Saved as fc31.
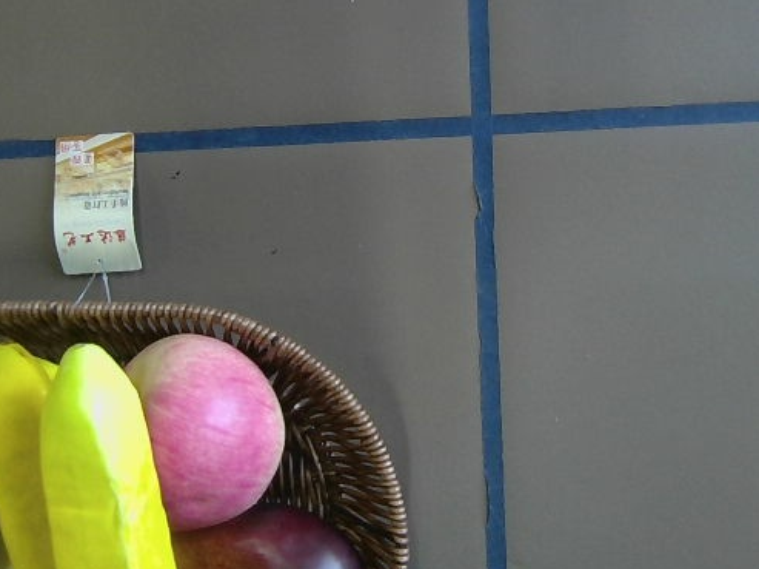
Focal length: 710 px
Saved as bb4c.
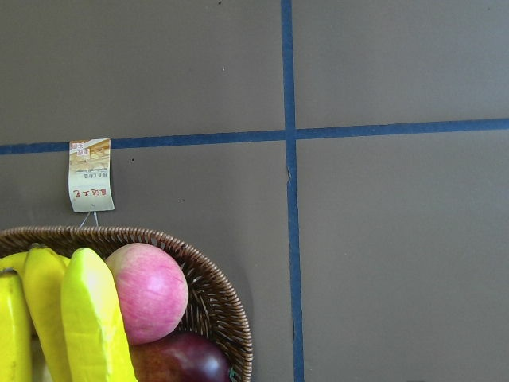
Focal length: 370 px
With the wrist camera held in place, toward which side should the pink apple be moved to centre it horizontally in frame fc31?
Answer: right
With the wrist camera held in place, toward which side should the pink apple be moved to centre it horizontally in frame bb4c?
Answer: right
